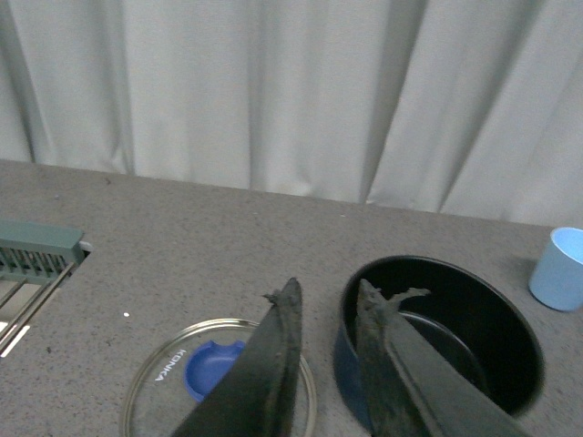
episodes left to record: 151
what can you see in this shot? A dark pot, a round lid with a blue knob, a light blue cup, part of a grey-green rack, a pale curtain and the gripper's fingers.
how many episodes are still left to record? There are 151 episodes left to record.
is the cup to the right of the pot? yes, it's on the right
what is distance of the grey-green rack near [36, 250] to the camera 48.7 cm.
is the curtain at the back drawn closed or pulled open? drawn closed
